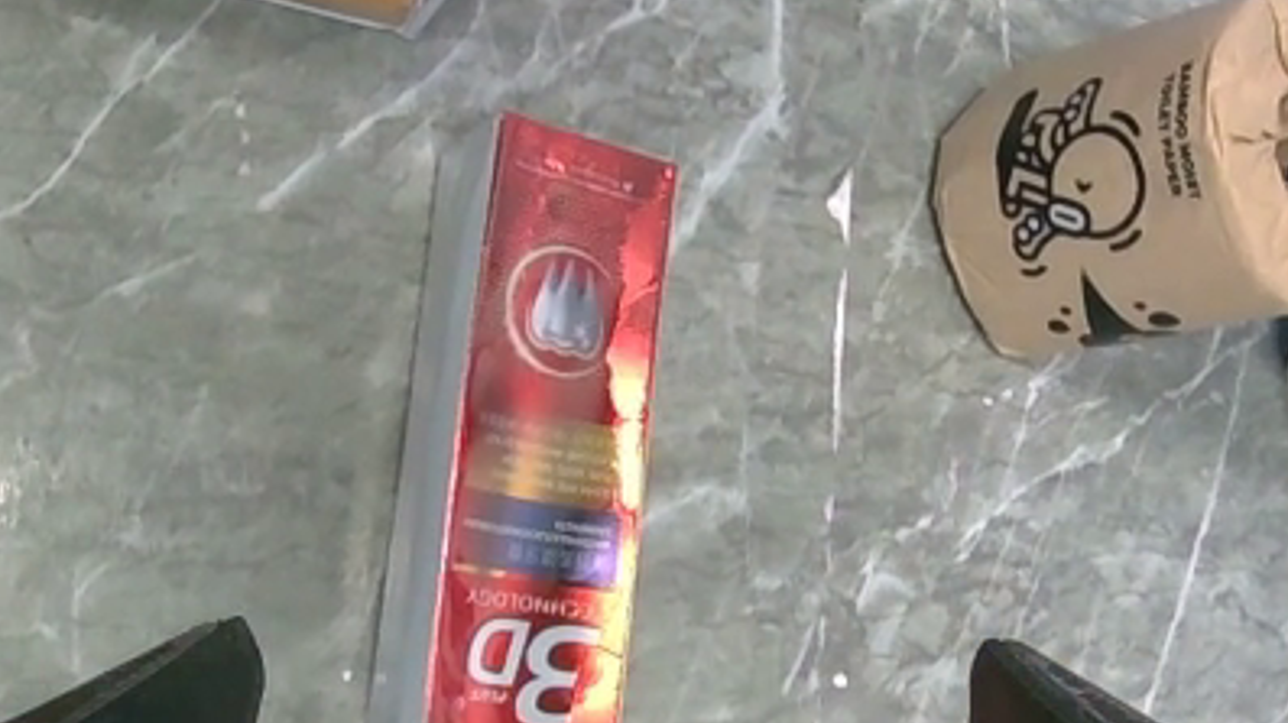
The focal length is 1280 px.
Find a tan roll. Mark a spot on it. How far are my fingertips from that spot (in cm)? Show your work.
Where the fingertips would meet: at (607, 661), depth ≈ 14.9 cm
Tan roll: at (1120, 202), depth ≈ 39.0 cm
Ahead = object depth − fingertip depth = 39.0 − 14.9 = 24.1 cm
Right of the fingertips ≈ 14.9 cm
Down from the fingertips ≈ -11.3 cm
Distance = √(ahead² + right² + down²) = √(24.1² + 14.9² + (-11.3)²) = 30.5 cm
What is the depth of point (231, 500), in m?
0.327
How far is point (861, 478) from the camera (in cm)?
43.2
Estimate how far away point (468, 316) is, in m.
0.323
